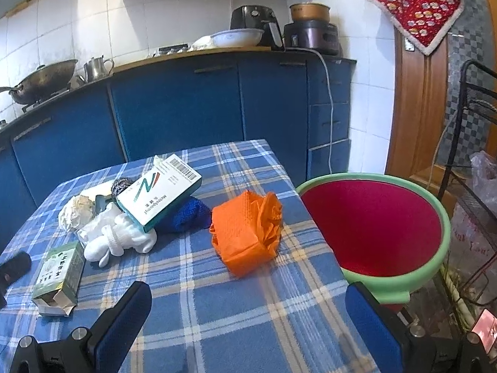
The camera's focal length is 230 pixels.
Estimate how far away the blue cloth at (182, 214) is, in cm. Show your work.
True size ≈ 3.1 cm
Edges: (181, 203), (184, 232)
Apparent size = √((184 - 181)² + (232 - 203)²) = 29 px
Distance from the camera = focal length × true size / apparent size = 230 × 3.1 / 29 = 24.6 cm
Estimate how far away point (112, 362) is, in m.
0.06
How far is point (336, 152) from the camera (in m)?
1.29
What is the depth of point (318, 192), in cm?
38.0
